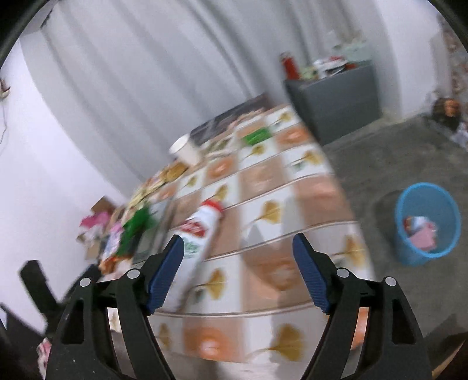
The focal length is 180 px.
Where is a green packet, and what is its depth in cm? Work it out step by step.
Position in the image: (260, 135)
Edges: (245, 142), (269, 131)
Apparent size = sqrt((269 - 245)**2 + (142 - 131)**2) = 26 px
Physical size ~ 6.7 cm
Distance from the camera = focal length * physical size / apparent size = 180 * 6.7 / 26 = 46.4 cm
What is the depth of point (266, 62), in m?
0.854
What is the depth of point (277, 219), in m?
0.260
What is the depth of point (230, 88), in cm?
95.2
